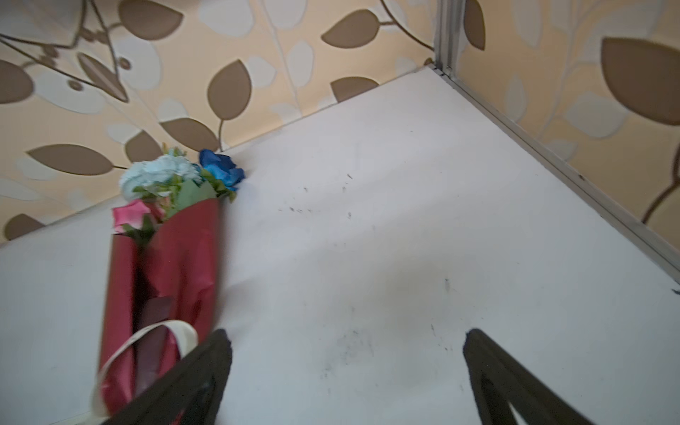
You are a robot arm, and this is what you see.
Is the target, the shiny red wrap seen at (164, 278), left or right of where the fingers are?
left
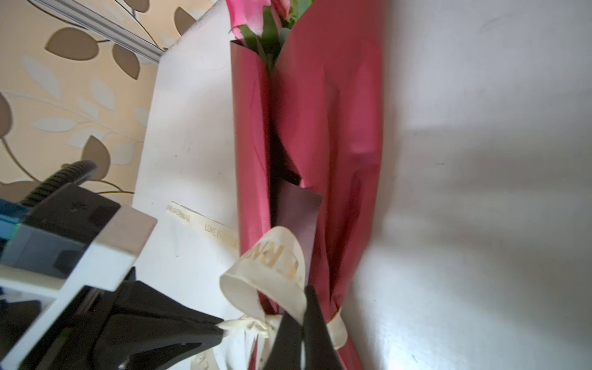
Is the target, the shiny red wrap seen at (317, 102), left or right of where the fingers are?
right
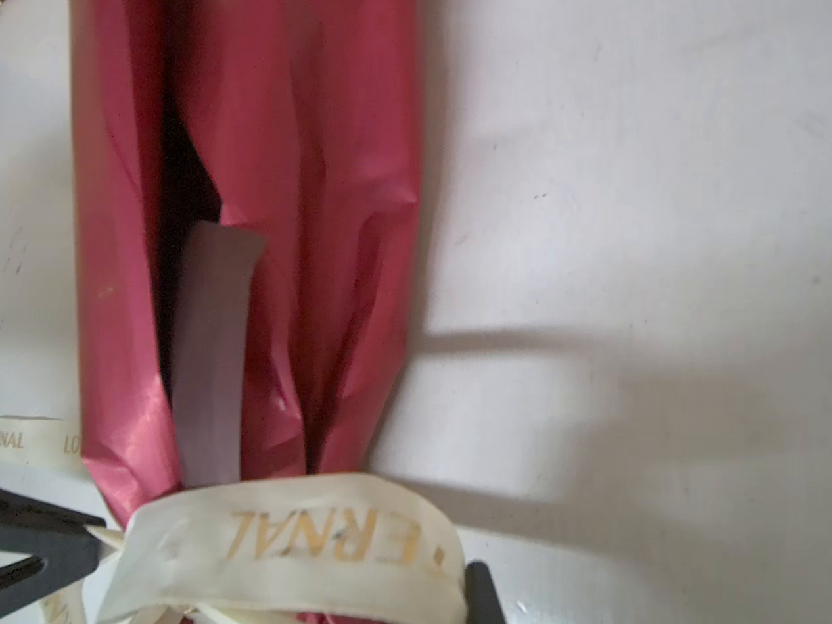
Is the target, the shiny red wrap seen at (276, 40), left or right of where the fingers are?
left
